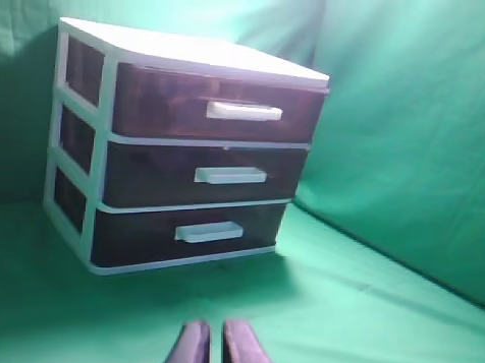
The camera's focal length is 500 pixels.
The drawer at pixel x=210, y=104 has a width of 7.9 cm.
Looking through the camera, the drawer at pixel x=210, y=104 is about 64.0 cm away.
